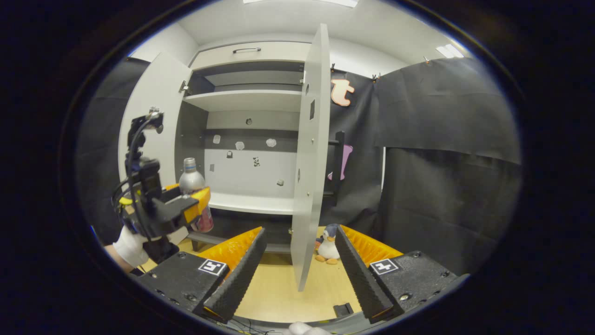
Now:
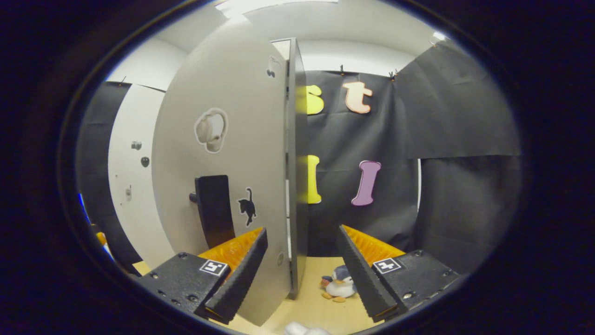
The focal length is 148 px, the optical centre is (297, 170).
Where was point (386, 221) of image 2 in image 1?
[355, 197]
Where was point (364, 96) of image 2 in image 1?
[347, 92]
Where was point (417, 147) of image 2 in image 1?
[384, 137]
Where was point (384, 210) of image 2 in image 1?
[353, 187]
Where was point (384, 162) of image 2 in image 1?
[355, 147]
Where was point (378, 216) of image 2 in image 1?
[348, 191]
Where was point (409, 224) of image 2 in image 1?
[375, 201]
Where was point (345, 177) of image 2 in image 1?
hidden
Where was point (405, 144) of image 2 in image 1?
[374, 135]
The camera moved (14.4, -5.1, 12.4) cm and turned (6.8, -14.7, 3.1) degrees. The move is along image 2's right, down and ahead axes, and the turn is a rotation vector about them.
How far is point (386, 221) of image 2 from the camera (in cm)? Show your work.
Match in image 1: (355, 197)
Lens distortion: too large to triangulate
Depth ≈ 68.7 cm
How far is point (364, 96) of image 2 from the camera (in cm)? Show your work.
Match in image 1: (347, 92)
Lens distortion: too large to triangulate
Depth ≈ 71.3 cm
